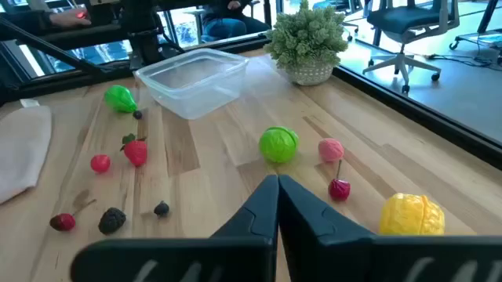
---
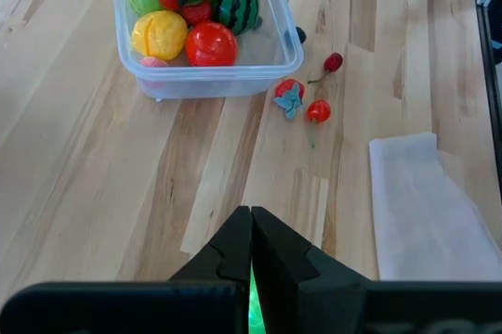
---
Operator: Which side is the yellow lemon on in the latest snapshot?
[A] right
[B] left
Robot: [B] left
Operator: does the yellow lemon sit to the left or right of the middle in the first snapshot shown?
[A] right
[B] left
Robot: [A] right
